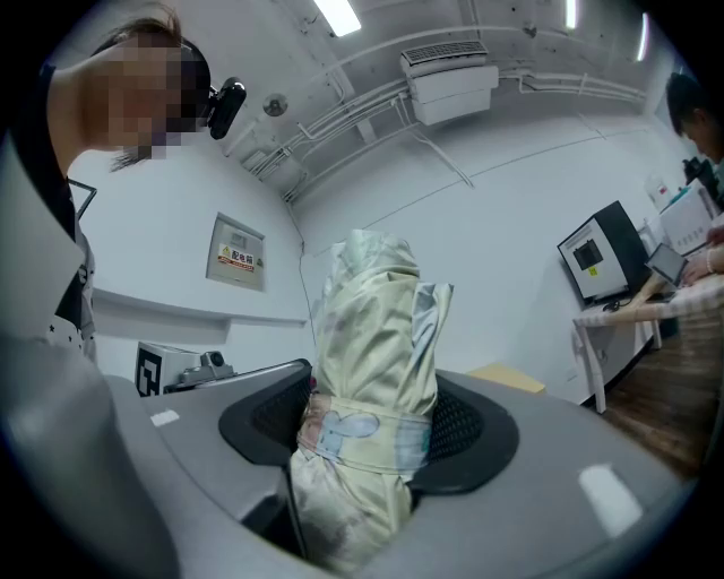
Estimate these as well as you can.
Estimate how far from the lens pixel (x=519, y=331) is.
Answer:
About 87.0 centimeters from the camera.
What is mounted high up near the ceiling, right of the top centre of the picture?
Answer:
A white air conditioning unit
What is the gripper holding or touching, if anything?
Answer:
A folded, pale cream-coloured umbrella
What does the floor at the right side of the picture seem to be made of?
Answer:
Wood or wood-look planks
